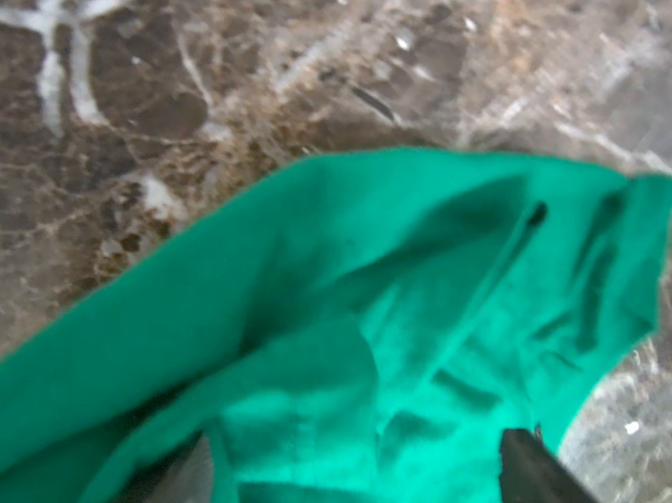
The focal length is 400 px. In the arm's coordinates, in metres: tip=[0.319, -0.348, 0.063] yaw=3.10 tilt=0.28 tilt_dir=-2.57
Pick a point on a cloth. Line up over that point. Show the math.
Cloth: at (405, 304)
Going straight down, the gripper lands at: (319, 332)
Gap right in the image ≈ 0.023 m
Gap up in the image ≈ 0.017 m
Image right, in the arm's axes = (cos(yaw), sin(yaw)) = (cos(3.10), sin(3.10)) = (-0.999, 0.042)
Image up, in the arm's axes = (-sin(yaw), cos(yaw)) = (-0.042, -0.999)
Move = gap right × image right + gap up × image up = 0.023 × (-0.999, 0.042) + 0.017 × (-0.042, -0.999) = (-0.024, -0.016) m
Goal = tip + move = (0.319, -0.348) + (-0.024, -0.016) = (0.295, -0.364) m
Length of the move = √((-0.024)² + (-0.016)²) = 0.029 m
Lined up already (within 0.02 m)? 0.029 ≥ 0.02, so no
